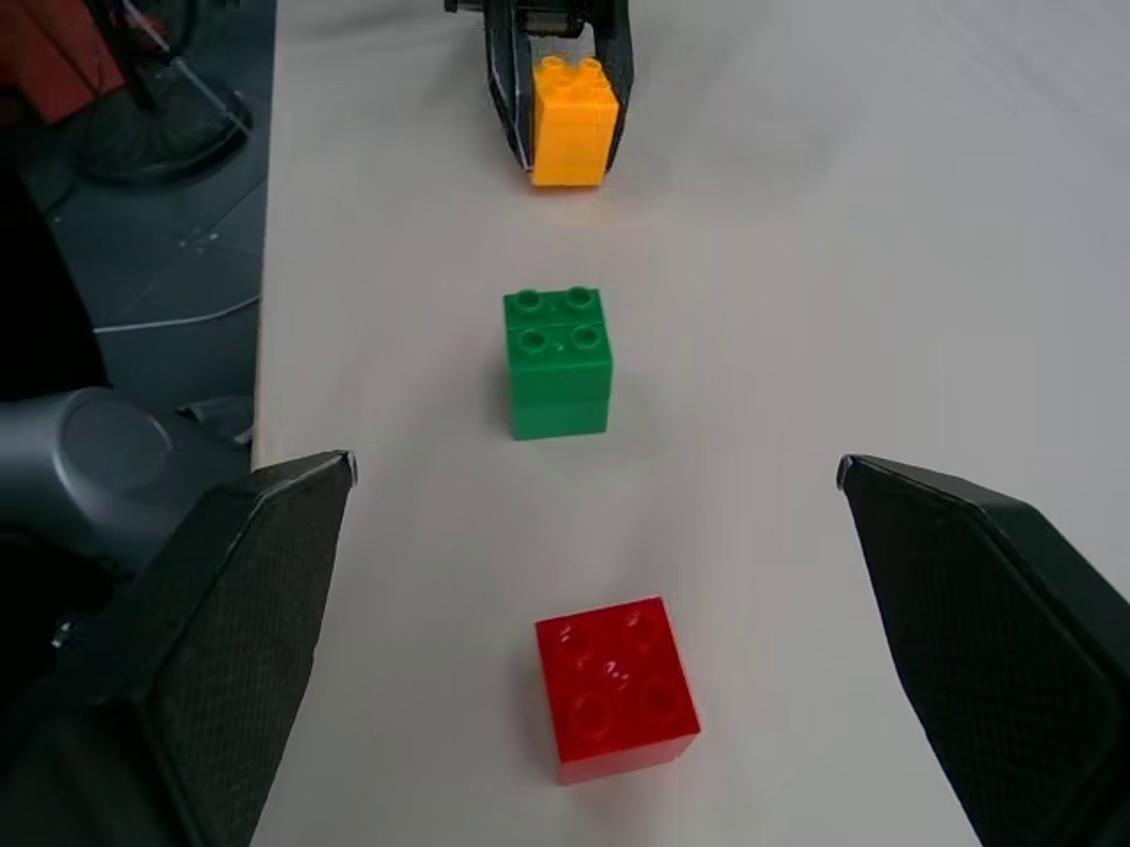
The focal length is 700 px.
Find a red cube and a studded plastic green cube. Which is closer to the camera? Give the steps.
Red cube: at (622, 706), depth ≈ 14.5 cm
Studded plastic green cube: at (558, 353), depth ≈ 19.6 cm
Compare the depths: 14.5 < 19.6
Closer: red cube
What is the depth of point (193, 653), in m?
0.058
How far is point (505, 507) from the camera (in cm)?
21.4
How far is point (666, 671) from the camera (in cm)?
14.9
